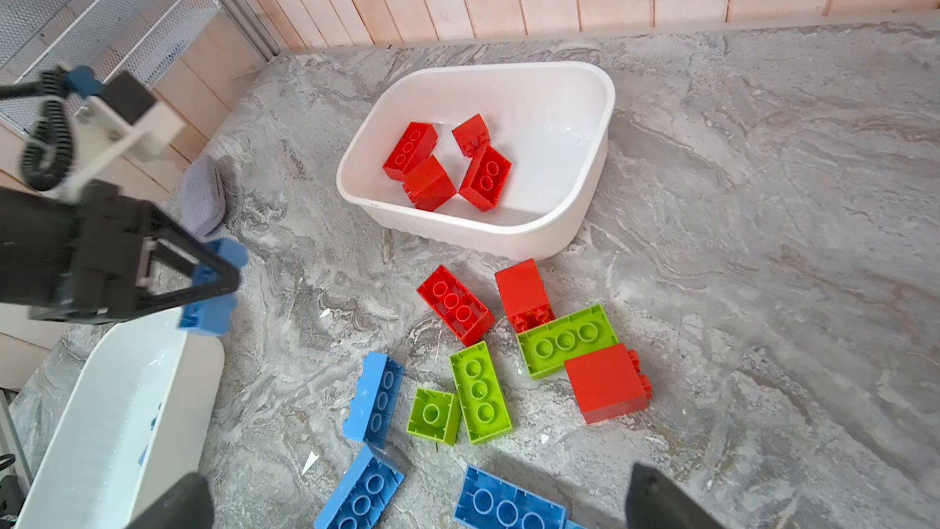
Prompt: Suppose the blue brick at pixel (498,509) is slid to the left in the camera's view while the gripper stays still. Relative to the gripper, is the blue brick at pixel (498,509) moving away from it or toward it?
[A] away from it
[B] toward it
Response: [B] toward it

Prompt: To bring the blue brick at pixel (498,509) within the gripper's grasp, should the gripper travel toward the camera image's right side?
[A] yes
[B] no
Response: [A] yes

